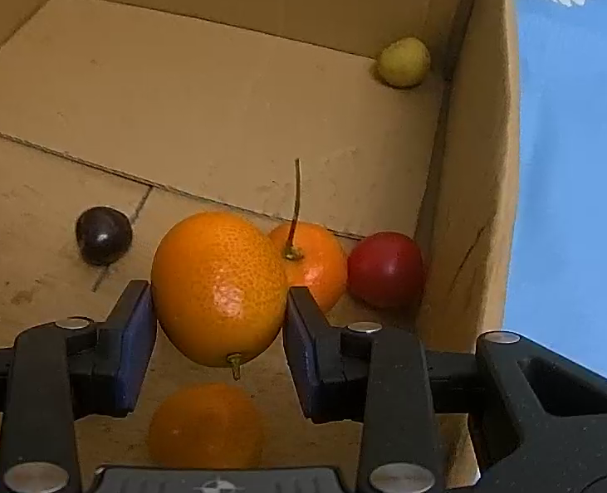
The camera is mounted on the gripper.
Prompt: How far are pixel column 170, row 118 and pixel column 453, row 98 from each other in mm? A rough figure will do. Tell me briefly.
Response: Best guess: 148 millimeters.

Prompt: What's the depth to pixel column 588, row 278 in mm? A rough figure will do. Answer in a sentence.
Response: The camera is 307 millimeters from pixel column 588, row 278.

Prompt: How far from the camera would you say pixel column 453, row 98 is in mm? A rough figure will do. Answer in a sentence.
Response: The camera is 309 millimeters from pixel column 453, row 98.

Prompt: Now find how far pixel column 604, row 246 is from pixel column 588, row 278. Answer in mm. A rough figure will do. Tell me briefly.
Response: Roughly 25 millimeters in a straight line.

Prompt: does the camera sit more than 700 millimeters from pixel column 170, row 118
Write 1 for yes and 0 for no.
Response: 0

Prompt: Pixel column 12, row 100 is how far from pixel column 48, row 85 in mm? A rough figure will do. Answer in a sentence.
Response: My estimate is 23 millimeters.

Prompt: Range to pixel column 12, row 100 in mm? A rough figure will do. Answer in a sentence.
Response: I'd say 310 millimeters.

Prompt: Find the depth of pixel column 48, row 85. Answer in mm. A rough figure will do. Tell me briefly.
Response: Looks like 319 millimeters.

